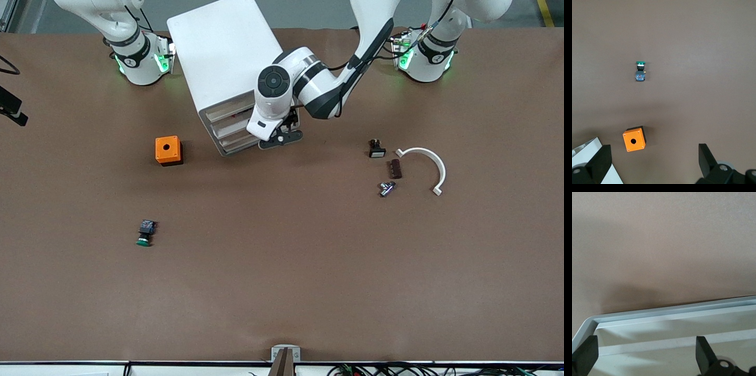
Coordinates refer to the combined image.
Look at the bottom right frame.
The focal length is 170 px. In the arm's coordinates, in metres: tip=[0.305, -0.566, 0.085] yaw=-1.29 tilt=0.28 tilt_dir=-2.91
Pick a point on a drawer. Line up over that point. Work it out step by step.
Drawer: pixel (690, 308)
Going straight down, the gripper lands at: (647, 338)
Gap right in the image ≈ 0.058 m
Gap up in the image ≈ -0.006 m (measured parallel to the ground, though from here the point appears above the landing spot)
Image right, in the arm's axes = (cos(yaw), sin(yaw)) = (cos(-1.29), sin(-1.29)) = (0.277, -0.961)
Image up, in the arm's axes = (-sin(yaw), cos(yaw)) = (0.961, 0.277)
Move = gap right · image right + gap up · image up = 0.058 · (0.277, -0.961) + (-0.006) · (0.961, 0.277) = (0.010, -0.057) m
Target = tip + move = (0.305, -0.566) + (0.010, -0.057) = (0.315, -0.623) m
Distance to move = √(0.010² + (-0.057)²) = 0.058 m
Lined up before the move (within 0.02 m)? 0.058 ≥ 0.02, so no
